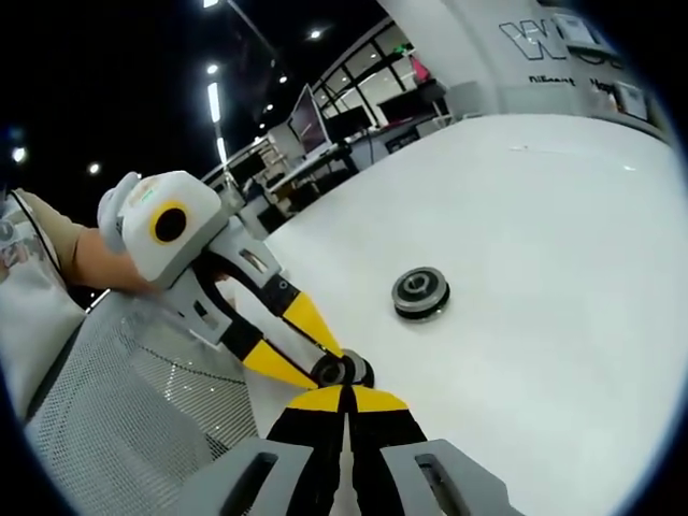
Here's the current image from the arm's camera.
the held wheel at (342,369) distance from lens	5.3 inches
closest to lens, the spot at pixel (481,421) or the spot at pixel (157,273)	the spot at pixel (481,421)
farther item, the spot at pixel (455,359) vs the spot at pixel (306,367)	the spot at pixel (306,367)
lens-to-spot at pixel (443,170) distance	13.9 inches
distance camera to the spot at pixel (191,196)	4.4 inches
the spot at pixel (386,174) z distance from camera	18.8 inches
